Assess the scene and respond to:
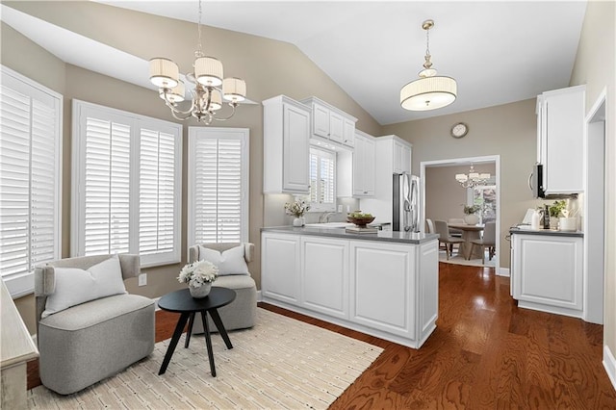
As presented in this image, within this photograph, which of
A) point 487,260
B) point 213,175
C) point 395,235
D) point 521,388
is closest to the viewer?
point 521,388

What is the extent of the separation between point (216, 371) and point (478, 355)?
207 cm

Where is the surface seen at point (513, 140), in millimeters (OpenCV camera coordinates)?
(3527, -1098, 5137)

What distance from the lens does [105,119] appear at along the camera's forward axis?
2992 mm

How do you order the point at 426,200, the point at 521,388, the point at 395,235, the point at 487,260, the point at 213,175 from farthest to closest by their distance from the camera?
the point at 426,200 → the point at 487,260 → the point at 213,175 → the point at 395,235 → the point at 521,388

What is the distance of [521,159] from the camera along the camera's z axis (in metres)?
5.05

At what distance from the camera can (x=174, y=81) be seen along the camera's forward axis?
6.59 ft

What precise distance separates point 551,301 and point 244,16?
469 centimetres

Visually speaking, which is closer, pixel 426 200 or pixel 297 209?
pixel 297 209

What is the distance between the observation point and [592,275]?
10.1 ft

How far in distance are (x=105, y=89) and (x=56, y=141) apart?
739 mm

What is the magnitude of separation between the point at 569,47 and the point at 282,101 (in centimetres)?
373

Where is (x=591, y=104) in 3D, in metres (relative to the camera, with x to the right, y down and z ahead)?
(2.81, -1.00, 2.96)

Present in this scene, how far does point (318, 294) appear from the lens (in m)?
3.18

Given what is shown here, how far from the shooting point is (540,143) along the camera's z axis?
3.90 meters

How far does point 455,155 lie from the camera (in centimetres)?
571

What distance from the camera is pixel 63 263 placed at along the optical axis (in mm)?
2262

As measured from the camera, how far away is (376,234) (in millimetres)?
2924

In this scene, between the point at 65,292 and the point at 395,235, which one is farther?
the point at 395,235

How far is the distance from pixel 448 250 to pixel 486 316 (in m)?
3.71

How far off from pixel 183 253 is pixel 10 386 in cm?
280

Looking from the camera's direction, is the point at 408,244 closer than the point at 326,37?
Yes

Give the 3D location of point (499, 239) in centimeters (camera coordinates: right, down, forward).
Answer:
(332, 59, 521)
